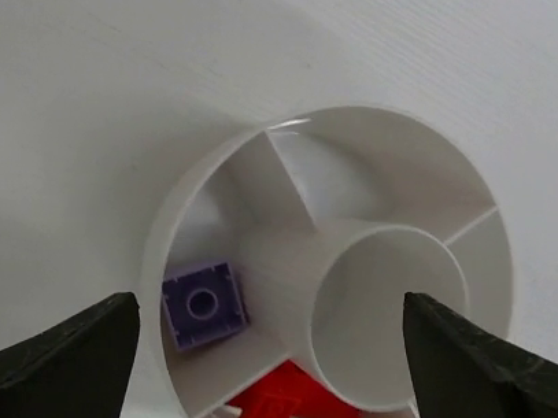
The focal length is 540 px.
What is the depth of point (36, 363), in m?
0.09
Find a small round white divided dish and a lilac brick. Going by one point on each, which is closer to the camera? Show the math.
Small round white divided dish: at (403, 204), depth ~ 27.1 cm
Lilac brick: at (203, 306), depth ~ 22.7 cm
Depths: 22.7 < 27.1
Closer to the camera: lilac brick
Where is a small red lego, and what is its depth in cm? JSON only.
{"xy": [285, 392], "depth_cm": 21.0}
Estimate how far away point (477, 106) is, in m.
0.33
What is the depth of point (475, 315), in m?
0.23
